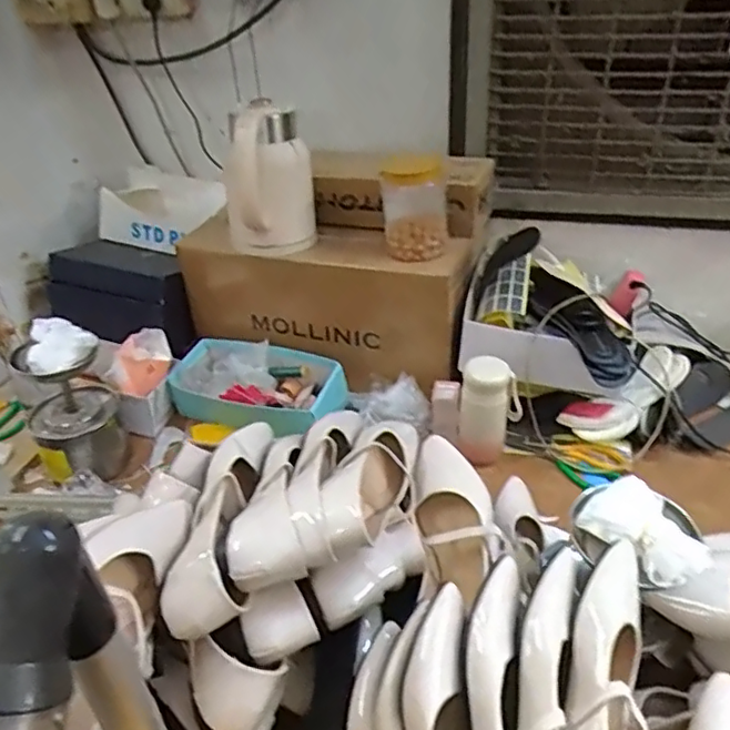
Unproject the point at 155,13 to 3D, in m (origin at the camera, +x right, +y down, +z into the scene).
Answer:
(-0.369, -0.619, 1.142)

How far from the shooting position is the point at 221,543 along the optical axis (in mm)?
556

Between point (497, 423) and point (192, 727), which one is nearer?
point (192, 727)

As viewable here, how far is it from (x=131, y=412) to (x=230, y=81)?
0.598 meters

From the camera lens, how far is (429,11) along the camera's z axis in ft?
3.990

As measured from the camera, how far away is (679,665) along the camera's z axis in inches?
26.63

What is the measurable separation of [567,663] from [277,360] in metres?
0.736

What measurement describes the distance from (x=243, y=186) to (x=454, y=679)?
28.70 inches

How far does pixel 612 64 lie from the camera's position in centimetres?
101.0

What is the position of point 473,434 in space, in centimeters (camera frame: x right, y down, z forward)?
(17.0, 10.9, 101.7)

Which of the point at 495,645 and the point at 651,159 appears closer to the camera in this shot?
the point at 495,645

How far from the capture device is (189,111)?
3.723 feet

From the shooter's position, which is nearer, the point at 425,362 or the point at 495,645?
the point at 495,645

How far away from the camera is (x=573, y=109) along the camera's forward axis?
3.452 ft

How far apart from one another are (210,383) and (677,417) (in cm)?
78.3

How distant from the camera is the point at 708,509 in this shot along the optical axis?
0.966 metres

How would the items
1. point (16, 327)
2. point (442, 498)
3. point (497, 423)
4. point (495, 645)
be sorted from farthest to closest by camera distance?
point (16, 327), point (497, 423), point (442, 498), point (495, 645)

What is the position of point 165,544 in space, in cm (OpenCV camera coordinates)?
(-18.3, 16.5, 59.6)

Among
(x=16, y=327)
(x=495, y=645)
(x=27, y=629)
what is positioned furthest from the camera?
(x=16, y=327)

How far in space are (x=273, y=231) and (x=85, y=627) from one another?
0.776 m

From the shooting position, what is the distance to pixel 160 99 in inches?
44.31

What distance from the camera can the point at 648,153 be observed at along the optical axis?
105.9 centimetres

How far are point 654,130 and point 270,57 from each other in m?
0.653
